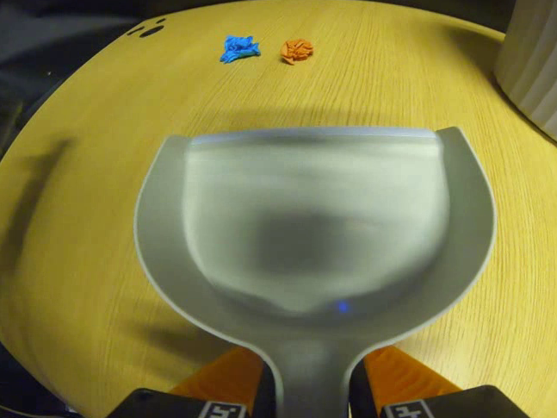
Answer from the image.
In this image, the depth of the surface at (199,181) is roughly 0.177m.
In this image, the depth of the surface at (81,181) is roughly 0.214m.
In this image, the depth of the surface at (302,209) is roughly 0.161m.
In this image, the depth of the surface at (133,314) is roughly 0.151m.
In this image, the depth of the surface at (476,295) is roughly 0.120m.
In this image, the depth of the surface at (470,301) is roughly 0.119m.
